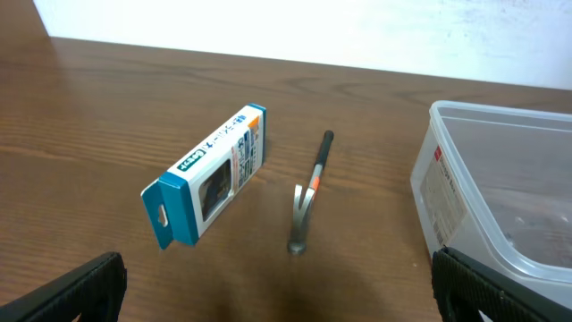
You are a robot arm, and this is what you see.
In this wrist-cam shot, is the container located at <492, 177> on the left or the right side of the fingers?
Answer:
right
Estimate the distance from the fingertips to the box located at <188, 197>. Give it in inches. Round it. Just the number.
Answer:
6
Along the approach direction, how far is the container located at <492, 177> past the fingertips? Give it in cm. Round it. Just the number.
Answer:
22
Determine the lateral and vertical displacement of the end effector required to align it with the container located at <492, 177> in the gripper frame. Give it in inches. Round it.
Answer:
right 9 and down 4
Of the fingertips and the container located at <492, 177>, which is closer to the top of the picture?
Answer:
the container located at <492, 177>
